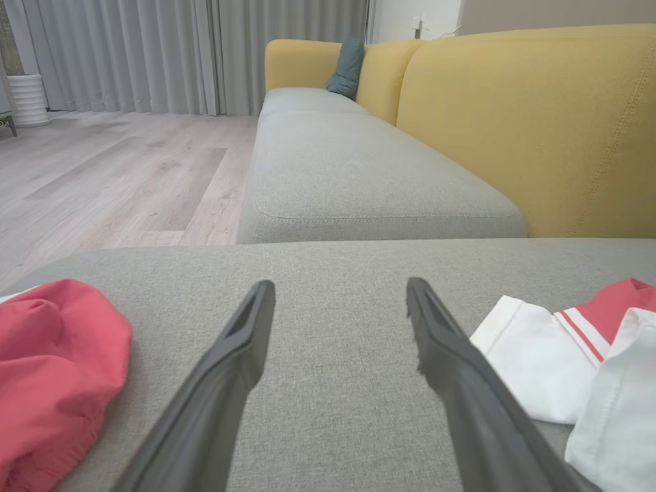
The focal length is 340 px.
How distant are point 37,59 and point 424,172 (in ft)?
13.010

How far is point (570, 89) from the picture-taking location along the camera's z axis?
604mm

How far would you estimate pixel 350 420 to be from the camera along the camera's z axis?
199mm

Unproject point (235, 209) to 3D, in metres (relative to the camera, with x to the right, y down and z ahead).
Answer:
(-0.386, -0.152, 1.419)

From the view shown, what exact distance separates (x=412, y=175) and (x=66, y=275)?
0.599m

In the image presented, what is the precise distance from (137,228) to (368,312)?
3.903 ft

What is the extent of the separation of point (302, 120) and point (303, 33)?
2586mm

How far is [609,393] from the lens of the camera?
18.9 centimetres

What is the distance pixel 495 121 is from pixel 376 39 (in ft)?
8.624

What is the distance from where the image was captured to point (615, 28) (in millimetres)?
569

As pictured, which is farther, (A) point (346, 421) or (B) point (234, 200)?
(B) point (234, 200)

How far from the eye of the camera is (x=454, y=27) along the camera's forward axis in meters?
1.644

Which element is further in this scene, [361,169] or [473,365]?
[361,169]

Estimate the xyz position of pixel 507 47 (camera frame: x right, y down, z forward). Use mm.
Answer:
(446, -495, 821)

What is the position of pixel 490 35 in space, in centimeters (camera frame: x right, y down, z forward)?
(46.6, -60.4, 95.1)

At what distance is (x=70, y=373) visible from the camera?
0.176m

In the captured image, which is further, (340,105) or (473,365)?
(340,105)

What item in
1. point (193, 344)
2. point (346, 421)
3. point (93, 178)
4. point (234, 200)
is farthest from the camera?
point (93, 178)

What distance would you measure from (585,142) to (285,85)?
242.8 centimetres

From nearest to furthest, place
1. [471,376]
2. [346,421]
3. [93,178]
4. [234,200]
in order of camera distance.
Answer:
[471,376], [346,421], [234,200], [93,178]

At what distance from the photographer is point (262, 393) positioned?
214 millimetres

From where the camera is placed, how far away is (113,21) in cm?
300.0

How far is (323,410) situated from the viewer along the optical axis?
0.205 m
